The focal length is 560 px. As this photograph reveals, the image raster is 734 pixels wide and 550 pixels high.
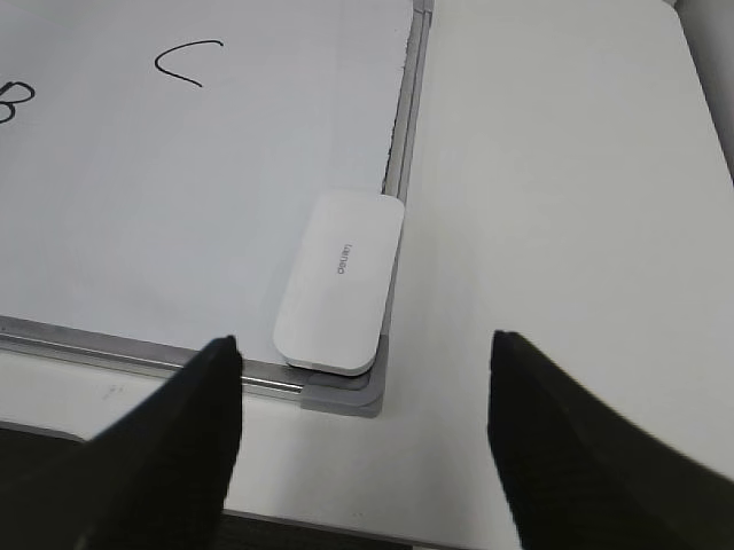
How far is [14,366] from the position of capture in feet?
1.082

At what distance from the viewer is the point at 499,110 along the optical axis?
0.509m

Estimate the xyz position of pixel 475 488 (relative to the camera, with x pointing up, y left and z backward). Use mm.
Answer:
(-131, -59, -316)

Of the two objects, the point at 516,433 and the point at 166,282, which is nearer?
the point at 516,433

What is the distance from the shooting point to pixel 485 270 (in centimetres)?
40.4

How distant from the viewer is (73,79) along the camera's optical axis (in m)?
0.473

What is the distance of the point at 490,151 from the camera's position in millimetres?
477

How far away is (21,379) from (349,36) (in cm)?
40.2

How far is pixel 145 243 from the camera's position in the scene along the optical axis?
1.251 ft

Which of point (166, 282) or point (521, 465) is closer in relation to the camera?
point (521, 465)

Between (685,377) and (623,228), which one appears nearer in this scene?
(685,377)

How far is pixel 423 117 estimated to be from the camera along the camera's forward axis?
49.4 centimetres

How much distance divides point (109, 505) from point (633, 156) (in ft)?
1.675

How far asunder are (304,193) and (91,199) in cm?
14.9

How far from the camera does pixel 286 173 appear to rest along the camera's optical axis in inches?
16.97

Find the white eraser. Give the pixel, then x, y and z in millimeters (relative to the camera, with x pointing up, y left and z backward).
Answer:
(341, 281), at (-17, 17, -343)

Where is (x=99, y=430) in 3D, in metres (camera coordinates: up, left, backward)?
(-0.098, 0.150, -0.316)

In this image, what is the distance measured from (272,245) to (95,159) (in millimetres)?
155
